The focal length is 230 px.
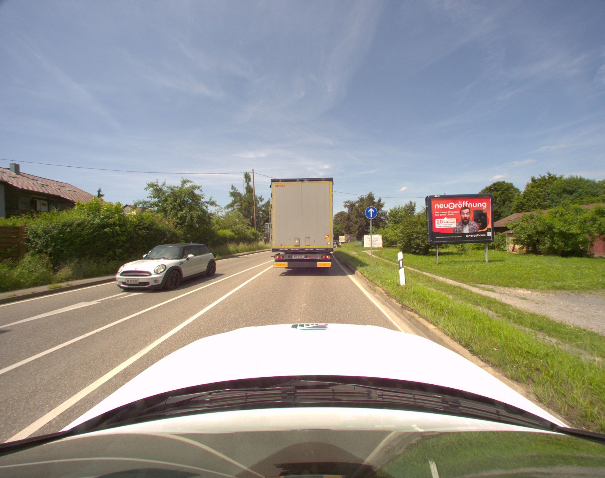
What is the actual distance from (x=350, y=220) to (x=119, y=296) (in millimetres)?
40852

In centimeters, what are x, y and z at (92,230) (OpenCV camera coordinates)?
(-920, -31, 972)

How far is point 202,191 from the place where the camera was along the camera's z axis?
17770 millimetres

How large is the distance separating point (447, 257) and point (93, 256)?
2119 centimetres

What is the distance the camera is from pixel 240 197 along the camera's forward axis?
42.6 meters

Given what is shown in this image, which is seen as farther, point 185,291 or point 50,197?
point 50,197

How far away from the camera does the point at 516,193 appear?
1911 inches

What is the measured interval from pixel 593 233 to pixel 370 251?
17.3 m

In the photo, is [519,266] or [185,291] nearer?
[185,291]

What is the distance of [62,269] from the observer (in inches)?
348

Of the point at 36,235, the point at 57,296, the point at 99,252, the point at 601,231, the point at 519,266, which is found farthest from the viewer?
the point at 601,231

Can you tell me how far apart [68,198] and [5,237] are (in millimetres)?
25659

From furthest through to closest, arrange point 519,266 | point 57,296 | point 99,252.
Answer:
point 519,266
point 99,252
point 57,296

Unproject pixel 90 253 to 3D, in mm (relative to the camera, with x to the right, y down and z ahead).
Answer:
(-9478, 683, 9936)

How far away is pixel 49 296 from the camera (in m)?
6.31

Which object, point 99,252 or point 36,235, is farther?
point 99,252

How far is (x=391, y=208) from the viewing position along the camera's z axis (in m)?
67.1

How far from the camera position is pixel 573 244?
45.6 feet

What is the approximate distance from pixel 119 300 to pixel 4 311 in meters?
2.07

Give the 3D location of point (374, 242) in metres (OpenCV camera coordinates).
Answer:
(9.50, 0.73, 32.00)

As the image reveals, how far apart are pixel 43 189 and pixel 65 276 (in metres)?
26.6

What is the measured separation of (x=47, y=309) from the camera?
5137 mm

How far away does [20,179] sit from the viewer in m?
24.5
